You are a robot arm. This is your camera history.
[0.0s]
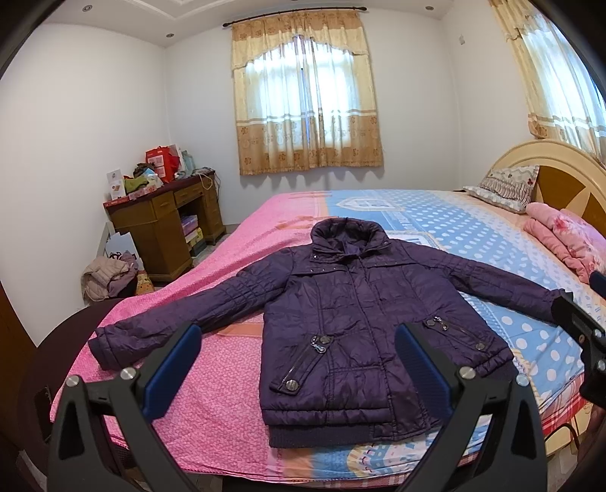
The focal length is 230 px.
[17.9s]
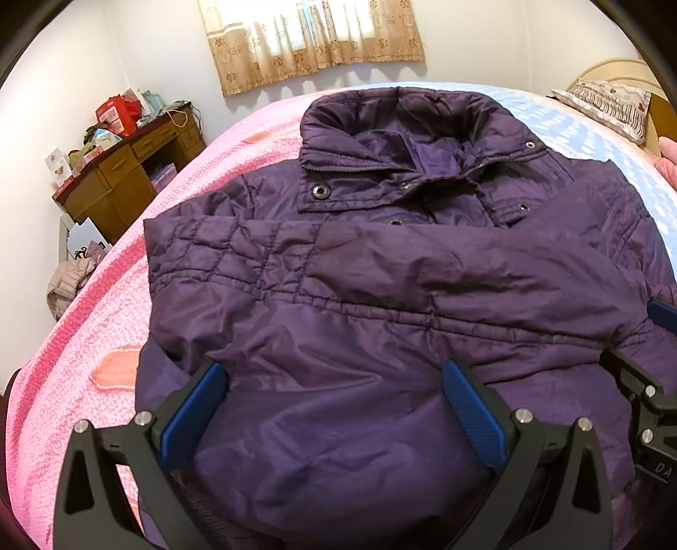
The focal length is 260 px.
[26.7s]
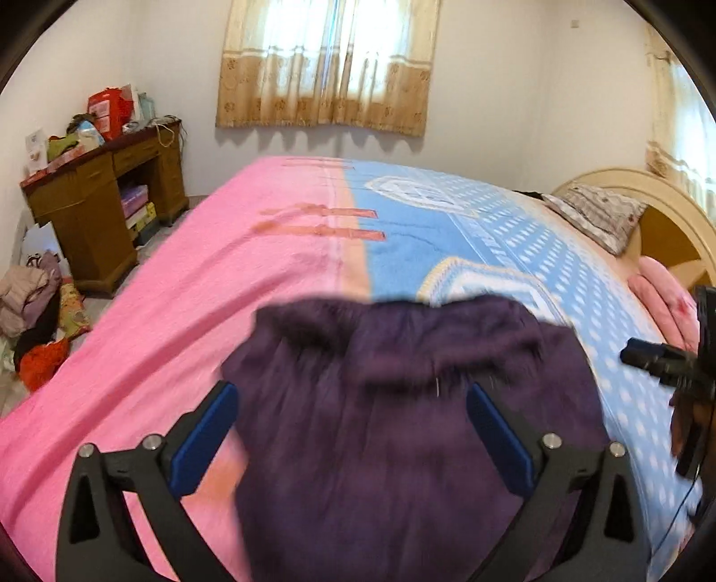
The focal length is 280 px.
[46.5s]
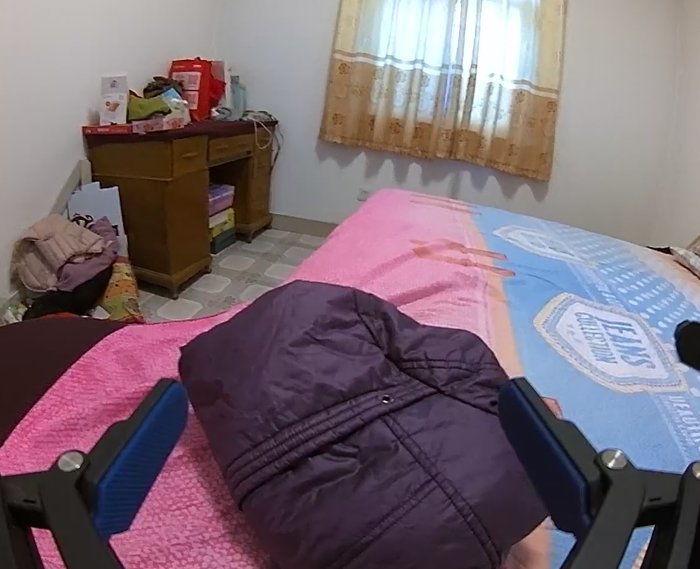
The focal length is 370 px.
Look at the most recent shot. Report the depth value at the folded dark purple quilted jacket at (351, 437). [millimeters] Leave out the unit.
199
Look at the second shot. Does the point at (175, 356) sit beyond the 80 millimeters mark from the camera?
yes
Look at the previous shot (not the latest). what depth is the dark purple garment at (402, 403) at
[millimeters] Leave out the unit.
249
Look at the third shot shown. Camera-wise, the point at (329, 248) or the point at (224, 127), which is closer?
point at (329, 248)
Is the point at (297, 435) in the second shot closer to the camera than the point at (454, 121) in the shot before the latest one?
yes
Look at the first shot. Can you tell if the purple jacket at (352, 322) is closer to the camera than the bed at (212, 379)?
no
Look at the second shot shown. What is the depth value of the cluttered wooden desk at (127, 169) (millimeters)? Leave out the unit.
997
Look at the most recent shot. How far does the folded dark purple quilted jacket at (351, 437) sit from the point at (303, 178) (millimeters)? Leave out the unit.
2394
